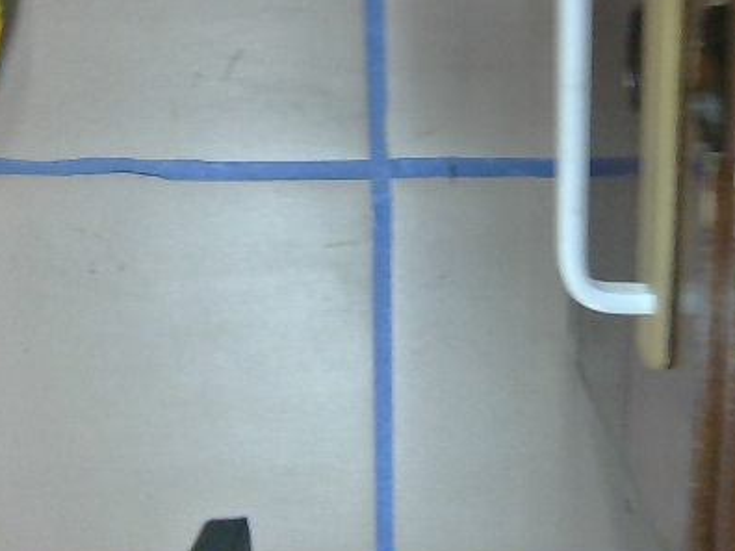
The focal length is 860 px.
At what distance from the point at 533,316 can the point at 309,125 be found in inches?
6.13

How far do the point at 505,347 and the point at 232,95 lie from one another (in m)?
0.194

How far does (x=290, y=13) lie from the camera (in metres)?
0.417

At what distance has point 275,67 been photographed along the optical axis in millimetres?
425

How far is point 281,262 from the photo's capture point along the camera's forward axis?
0.455 metres

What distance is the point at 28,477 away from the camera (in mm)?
497

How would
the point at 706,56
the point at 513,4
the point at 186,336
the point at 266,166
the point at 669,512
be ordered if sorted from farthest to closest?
1. the point at 186,336
2. the point at 266,166
3. the point at 513,4
4. the point at 669,512
5. the point at 706,56

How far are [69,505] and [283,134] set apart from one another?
9.50 inches

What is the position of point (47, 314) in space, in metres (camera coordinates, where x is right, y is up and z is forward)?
(-0.167, -0.020, 0.468)

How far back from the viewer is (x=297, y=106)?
431mm

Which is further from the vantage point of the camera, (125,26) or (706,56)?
(125,26)

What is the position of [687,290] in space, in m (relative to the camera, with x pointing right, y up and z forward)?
(0.094, -0.005, 0.248)

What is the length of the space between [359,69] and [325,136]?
0.123 feet

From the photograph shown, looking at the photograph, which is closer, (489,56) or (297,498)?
(489,56)

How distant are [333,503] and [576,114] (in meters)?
0.276

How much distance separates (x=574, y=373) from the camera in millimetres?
467

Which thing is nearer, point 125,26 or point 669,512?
point 669,512

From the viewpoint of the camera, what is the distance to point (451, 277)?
17.87 inches

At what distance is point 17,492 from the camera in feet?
1.640

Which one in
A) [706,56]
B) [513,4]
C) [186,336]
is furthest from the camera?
[186,336]

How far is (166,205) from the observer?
0.448 m

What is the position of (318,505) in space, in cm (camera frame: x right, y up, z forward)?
(-2.7, -12.9, 49.6)

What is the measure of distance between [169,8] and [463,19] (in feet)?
0.466
